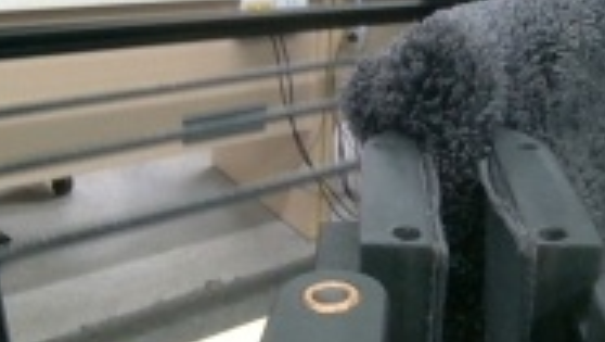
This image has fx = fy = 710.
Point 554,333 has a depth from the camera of 7.5 centimetres.
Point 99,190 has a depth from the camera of 210.0 centimetres.
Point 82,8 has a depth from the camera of 135.7 centimetres.
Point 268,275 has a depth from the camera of 179.2 centimetres.
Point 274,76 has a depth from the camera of 160.5 centimetres.
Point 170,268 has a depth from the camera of 178.2 centimetres.
